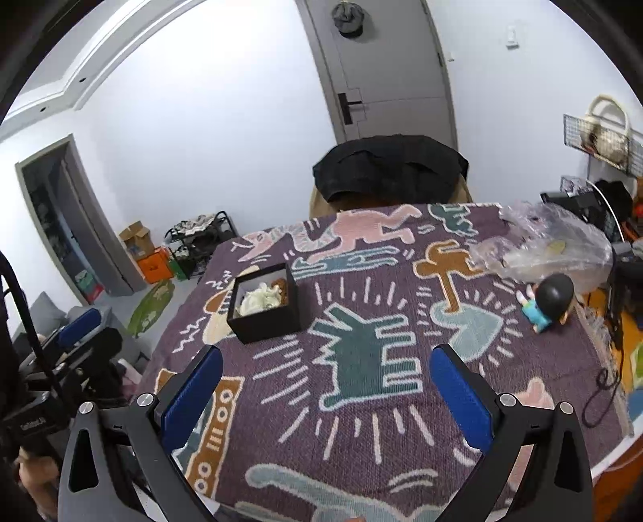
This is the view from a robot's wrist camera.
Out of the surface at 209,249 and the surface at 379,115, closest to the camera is the surface at 379,115.
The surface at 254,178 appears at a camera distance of 176 centimeters.
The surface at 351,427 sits 24 centimeters from the camera.
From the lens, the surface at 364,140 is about 74 centimeters away.
